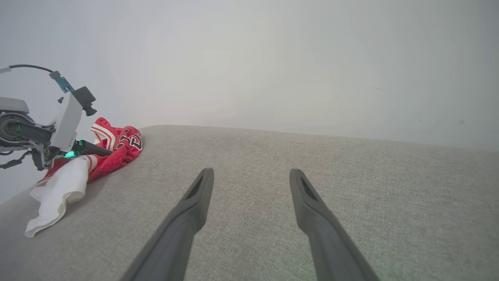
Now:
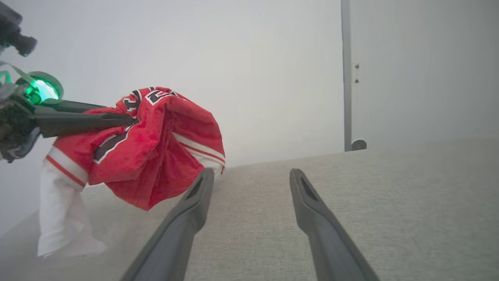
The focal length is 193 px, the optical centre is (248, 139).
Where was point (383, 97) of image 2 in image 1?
out of view
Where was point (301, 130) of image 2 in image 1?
[451, 109]
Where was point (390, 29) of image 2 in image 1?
out of view
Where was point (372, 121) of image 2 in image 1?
out of view
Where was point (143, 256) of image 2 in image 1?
on the gripper
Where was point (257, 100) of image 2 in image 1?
[394, 48]
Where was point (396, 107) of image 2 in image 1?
out of view
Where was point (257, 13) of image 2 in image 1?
out of view
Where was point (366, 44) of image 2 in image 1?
out of view
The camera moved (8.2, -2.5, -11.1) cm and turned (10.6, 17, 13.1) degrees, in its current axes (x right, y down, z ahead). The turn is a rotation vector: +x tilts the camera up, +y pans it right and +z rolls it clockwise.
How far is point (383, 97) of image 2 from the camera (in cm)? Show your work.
Same point in image 1: out of view, so can't triangulate
Estimated depth ≈ 49.9 cm
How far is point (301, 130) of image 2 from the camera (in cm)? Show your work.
Same point in image 1: (451, 109)
Lens distortion: too large to triangulate
Estimated depth ≈ 51.5 cm
